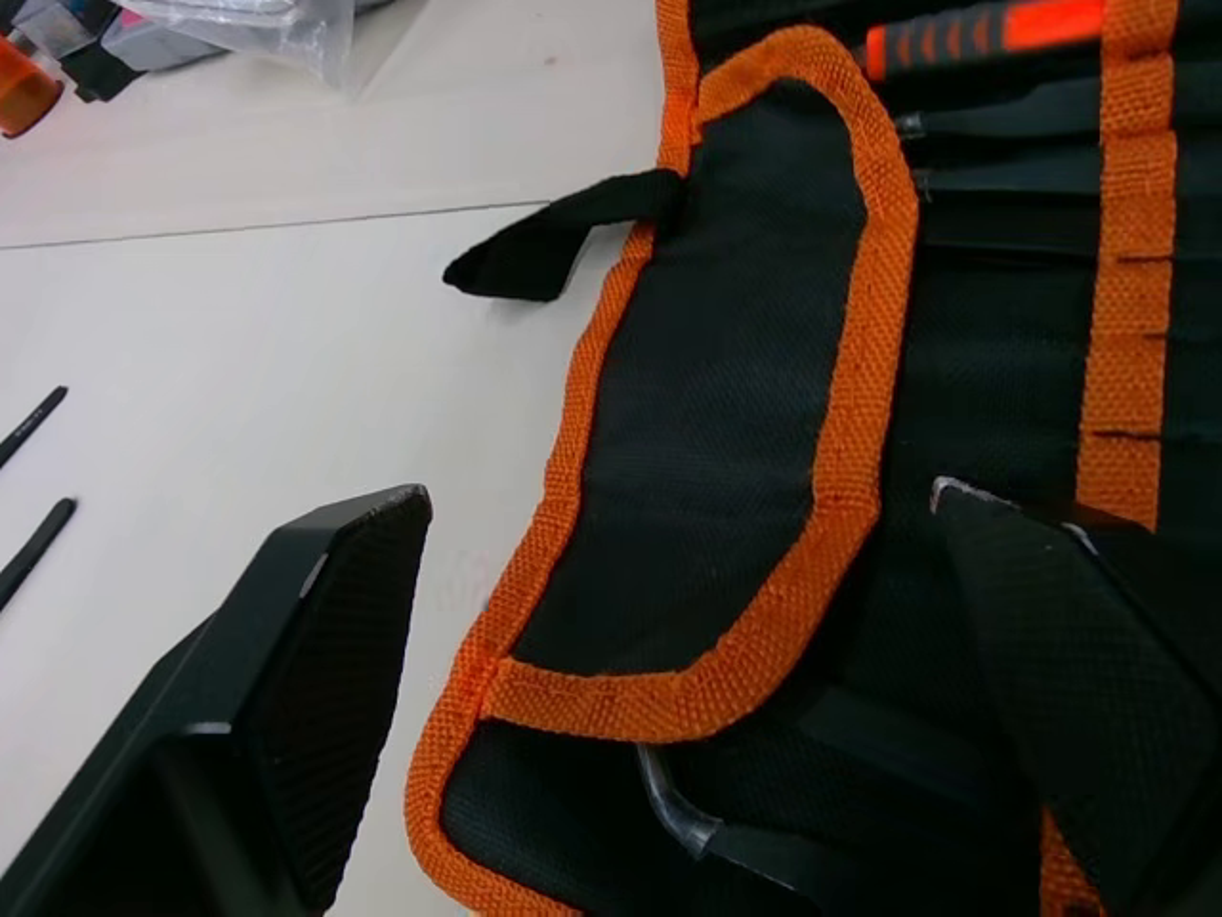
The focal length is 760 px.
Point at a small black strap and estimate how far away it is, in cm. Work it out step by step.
Pixel: (524, 262)
Edges: (476, 295), (679, 173)
Size in pixels = √((679 − 476)² + (295 − 173)²) = 237 px
Physical size ≈ 5.7 cm
Distance = focal length × physical size ÷ size in pixels = 760 × 5.7 ÷ 237 = 18.3 cm
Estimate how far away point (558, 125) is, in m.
0.22
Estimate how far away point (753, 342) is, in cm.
14.4
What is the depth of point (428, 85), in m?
0.27
